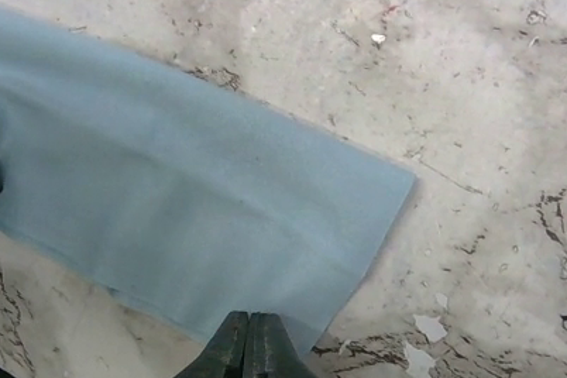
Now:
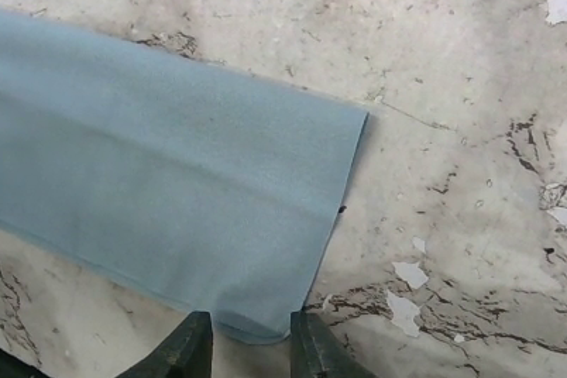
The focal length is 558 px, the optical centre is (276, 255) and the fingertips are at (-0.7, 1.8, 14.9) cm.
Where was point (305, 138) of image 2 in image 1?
[349, 191]
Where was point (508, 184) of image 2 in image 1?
[533, 251]
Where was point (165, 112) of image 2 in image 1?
[211, 144]
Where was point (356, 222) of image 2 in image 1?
[382, 272]
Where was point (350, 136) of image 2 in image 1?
[395, 195]
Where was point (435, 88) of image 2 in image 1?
[472, 153]
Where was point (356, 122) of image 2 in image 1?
[403, 183]
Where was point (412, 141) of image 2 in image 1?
[445, 201]
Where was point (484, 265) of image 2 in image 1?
[502, 326]
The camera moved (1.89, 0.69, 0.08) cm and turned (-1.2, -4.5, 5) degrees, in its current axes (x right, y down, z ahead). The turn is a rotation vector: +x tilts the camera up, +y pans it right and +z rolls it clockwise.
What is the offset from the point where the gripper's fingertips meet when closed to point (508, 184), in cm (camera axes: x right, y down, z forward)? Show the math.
Same point in image 1: (533, 251)
Lens distortion: small
With the camera's turn undone = (533, 251) rotated by (1.2, 4.5, -5) degrees = (586, 214)
Parallax in x = 586 - 508 = 78 px
Pixels from centre = 586 - 276 = 310 px
Depth = (focal length × move right - pixels from centre × move ahead) / parallax = (558 × 1.89 - 310 × 0.08) / 78 = (1054.62 - 24.8) / 78 = 1029.82 / 78 = 13.2 cm
Right of the camera = (x - centre x) × depth / focal length = (508 - 276) × 13.2 / 558 = 5.5 cm
Down from the camera = (y - centre y) × depth / focal length = (184 - 255) × 13.2 / 558 = -1.7 cm
Offset = (right, down, depth) - fingertips = (5.5, -1.7, 13.2) - (-0.7, 1.8, 14.9) = (6.2, -3.5, -1.7) cm
Between the fingers? no
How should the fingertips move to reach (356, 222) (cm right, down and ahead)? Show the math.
Same point in image 1: (382, 272)
Lens distortion: small
With the camera's turn undone = (382, 272) rotated by (1.2, 4.5, -5) degrees = (429, 249)
Parallax in x = 429 - 356 = 73 px
Pixels from centre = 429 - 276 = 153 px
Depth = (focal length × move right - pixels from centre × move ahead) / parallax = (558 × 1.89 - 153 × 0.08) / 73 = (1054.62 - 12.24) / 73 = 1042.38 / 73 = 14.3 cm
Right of the camera = (x - centre x) × depth / focal length = (356 - 276) × 14.3 / 558 = 2.1 cm
Down from the camera = (y - centre y) × depth / focal length = (222 - 255) × 14.3 / 558 = -0.8 cm
Offset = (right, down, depth) - fingertips = (2.1, -0.8, 14.3) - (-0.7, 1.8, 14.9) = (2.8, -2.6, -0.6) cm
Between the fingers? no
